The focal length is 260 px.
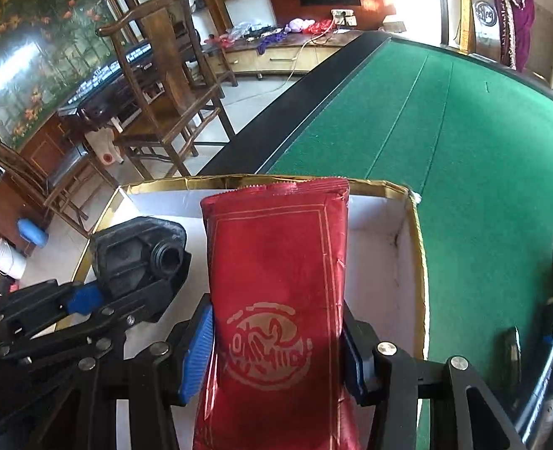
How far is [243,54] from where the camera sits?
1854mm

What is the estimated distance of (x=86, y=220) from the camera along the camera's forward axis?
1.535 meters

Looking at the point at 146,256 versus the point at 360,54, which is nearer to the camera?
the point at 146,256

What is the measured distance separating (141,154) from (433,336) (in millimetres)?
1260

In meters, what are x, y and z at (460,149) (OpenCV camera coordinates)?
(0.187, -0.078, 0.205)

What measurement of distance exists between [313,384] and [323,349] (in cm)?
1.4

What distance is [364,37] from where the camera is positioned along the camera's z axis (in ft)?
1.359

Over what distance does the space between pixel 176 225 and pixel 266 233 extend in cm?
9.3

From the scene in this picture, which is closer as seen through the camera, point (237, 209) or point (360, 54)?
point (237, 209)

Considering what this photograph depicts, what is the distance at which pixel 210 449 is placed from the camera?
7.4 cm

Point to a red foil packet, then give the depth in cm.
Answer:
(276, 283), 9.7 cm

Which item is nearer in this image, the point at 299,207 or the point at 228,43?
the point at 299,207

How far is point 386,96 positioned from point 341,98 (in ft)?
0.190

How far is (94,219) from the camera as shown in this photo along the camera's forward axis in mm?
1516

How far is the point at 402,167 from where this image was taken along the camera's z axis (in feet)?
0.686

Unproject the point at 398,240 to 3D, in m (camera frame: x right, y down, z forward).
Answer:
(0.083, 0.010, 0.161)

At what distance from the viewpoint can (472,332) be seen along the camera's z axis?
0.122 m

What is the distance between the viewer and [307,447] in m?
0.070
